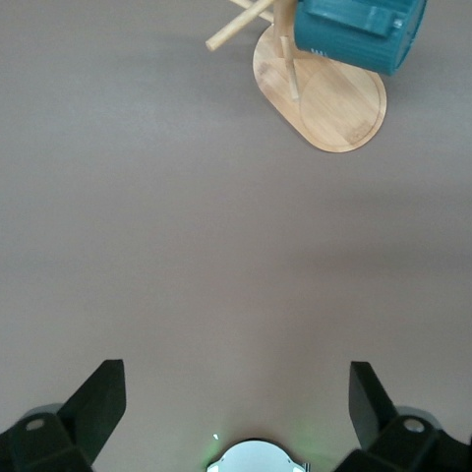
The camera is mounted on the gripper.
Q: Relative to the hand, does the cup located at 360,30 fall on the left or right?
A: Right
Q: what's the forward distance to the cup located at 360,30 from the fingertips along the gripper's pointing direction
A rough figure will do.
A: 17 centimetres
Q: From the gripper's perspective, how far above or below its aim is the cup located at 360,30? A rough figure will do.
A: Up by 22 centimetres
